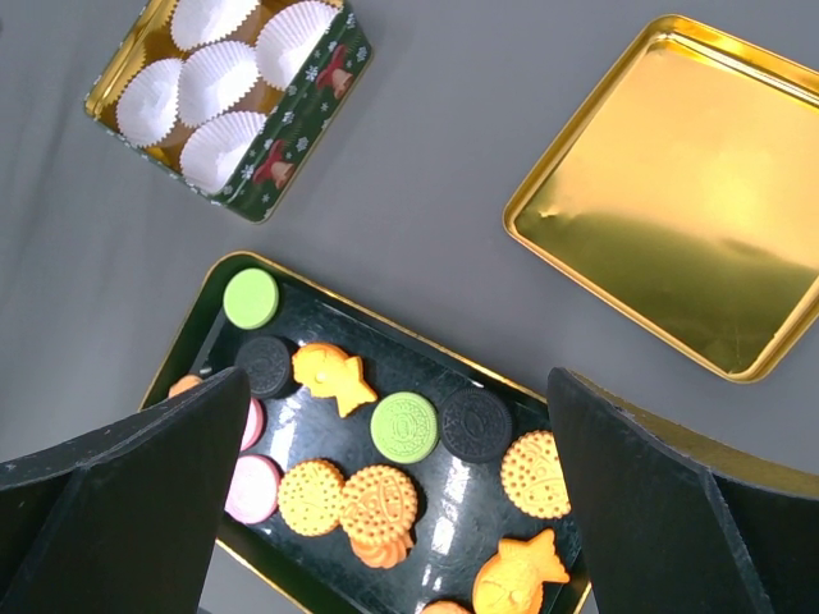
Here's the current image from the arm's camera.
Operator: Should a gripper that must stay clear of the pink cookie at (251, 504) avoid moving left from the orange cookie at (532, 482), as seen by the camera?
(A) no
(B) yes
Robot: (B) yes
Operator: If the pink cookie at (251, 504) should be pushed toward the orange cookie at (532, 482), do the fingers go on its left or right side in the camera image?
(A) right
(B) left
Robot: (B) left
